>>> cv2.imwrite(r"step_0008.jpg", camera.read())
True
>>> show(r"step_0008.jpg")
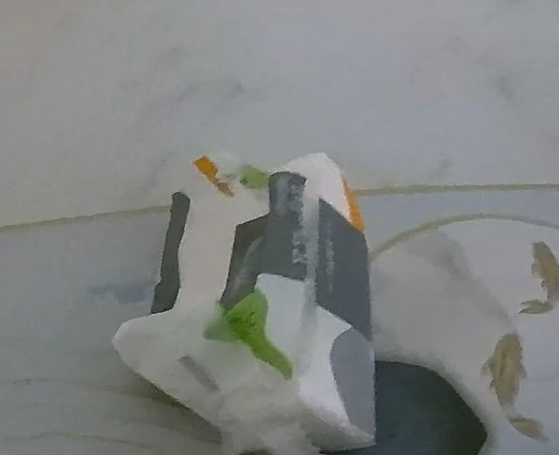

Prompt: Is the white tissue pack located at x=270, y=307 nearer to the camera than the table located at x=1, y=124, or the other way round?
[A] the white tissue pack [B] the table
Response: A

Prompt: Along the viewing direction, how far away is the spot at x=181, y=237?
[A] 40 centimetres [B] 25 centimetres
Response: B

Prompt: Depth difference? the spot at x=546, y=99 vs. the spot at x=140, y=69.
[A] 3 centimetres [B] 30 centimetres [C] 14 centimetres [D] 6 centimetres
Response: D

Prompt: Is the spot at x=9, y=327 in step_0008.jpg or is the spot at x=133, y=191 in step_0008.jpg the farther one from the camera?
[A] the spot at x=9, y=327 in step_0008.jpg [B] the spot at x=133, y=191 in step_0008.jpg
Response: B

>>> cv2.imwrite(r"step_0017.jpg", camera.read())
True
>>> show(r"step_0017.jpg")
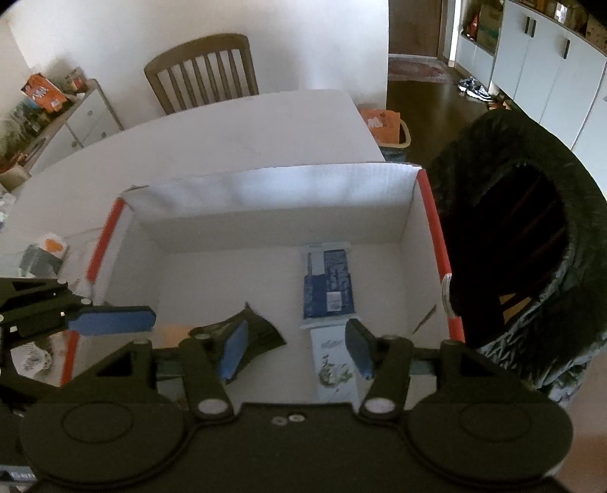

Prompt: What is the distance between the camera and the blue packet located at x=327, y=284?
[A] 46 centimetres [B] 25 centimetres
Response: B

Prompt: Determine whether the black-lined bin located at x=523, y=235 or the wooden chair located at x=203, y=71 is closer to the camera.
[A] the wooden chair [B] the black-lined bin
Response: B

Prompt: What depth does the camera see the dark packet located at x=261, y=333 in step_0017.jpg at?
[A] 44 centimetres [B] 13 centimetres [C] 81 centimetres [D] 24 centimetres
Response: D

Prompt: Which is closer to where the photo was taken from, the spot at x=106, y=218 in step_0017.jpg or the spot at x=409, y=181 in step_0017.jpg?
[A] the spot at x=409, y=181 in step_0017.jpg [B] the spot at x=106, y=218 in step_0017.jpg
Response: A

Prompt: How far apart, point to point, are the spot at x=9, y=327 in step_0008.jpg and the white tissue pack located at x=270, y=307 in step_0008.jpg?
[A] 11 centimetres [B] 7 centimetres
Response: A

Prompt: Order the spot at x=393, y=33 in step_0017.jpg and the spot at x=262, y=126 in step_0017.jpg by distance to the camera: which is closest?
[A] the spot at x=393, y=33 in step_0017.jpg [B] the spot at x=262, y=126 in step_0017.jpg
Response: B

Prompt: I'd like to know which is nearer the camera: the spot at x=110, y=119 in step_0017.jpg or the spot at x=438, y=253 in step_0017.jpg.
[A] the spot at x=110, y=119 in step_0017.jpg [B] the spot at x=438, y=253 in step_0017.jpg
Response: B

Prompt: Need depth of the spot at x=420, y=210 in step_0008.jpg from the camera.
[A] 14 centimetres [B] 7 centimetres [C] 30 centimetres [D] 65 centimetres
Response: C

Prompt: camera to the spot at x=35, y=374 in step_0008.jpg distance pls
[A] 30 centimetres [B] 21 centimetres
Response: B

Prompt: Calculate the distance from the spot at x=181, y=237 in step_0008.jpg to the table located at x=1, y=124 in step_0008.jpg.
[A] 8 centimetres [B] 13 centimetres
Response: B

